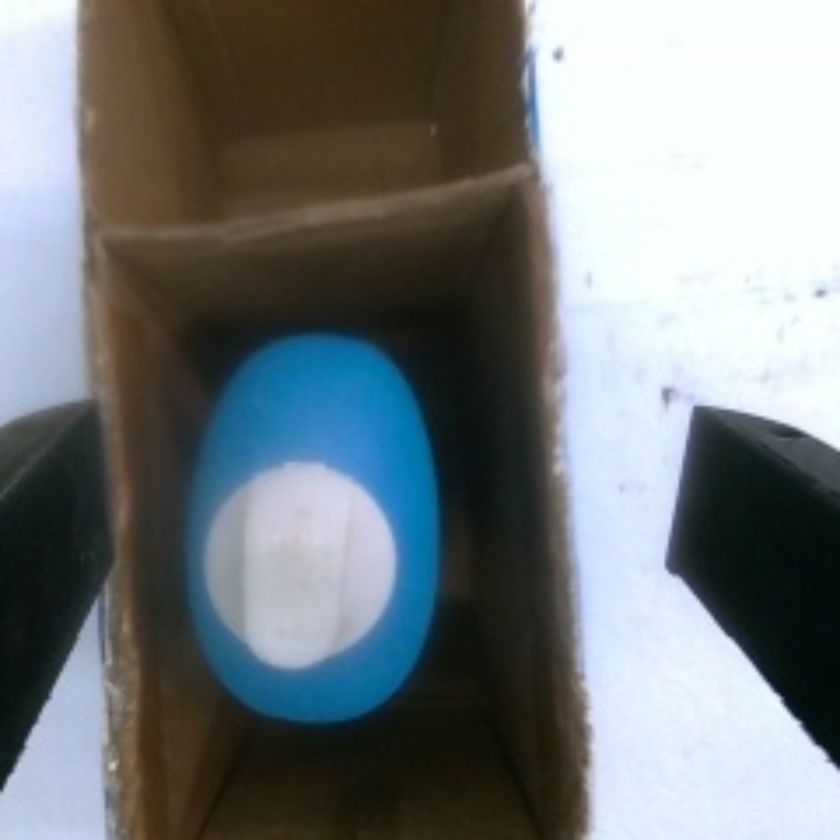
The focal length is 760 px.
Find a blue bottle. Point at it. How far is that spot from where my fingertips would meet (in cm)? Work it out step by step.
Where the fingertips would meet: pixel (380, 471), depth ≈ 11.4 cm
Blue bottle: pixel (316, 526), depth ≈ 12.2 cm
Ahead = object depth − fingertip depth = 12.2 − 11.4 = 0.8 cm
Right of the fingertips ≈ -0.9 cm
Down from the fingertips ≈ 0.9 cm
Total distance = √(ahead² + right² + down²) = √(0.8² + (-0.9)² + 0.9²) = 1.5 cm
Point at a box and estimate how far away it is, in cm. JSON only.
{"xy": [544, 526], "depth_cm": 15.9}
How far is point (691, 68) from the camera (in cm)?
32.6
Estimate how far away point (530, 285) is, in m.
0.162
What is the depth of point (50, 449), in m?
0.088
